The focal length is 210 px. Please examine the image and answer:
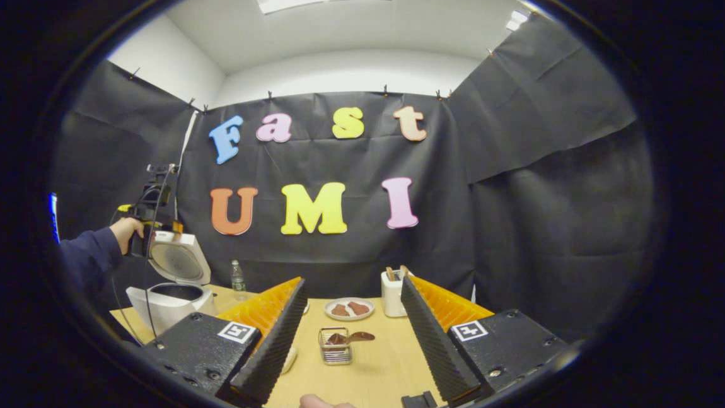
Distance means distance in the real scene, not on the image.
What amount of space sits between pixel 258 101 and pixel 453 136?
144.5 cm

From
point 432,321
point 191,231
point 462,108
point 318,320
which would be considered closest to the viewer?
point 432,321

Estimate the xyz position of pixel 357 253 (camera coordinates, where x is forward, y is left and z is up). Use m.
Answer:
(1.008, 0.026, -0.286)

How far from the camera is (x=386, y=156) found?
1154 mm

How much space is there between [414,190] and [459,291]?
72.9 cm

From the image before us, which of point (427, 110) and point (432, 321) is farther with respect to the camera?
point (427, 110)

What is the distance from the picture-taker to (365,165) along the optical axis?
1153 mm

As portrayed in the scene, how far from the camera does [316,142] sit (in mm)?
1174

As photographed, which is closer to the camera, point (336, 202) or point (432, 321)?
point (432, 321)

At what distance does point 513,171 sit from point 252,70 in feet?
9.95

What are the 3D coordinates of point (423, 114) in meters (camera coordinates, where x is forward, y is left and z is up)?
(1.248, -0.436, 0.708)

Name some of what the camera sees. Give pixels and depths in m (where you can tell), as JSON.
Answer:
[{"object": "brown wooden spoon", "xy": [357, 336], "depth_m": 0.318}, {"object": "small wire basket", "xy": [335, 348]}, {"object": "white holder", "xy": [394, 291], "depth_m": 0.647}, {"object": "white rice cooker", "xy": [167, 301]}]

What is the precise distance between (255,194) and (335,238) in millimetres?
546

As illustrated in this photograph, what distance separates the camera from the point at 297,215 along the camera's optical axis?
3.479 ft

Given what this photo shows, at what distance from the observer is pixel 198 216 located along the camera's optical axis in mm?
953

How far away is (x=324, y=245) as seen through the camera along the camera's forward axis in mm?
1025

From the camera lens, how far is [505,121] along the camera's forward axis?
2.420 feet

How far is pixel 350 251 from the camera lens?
3.321 ft
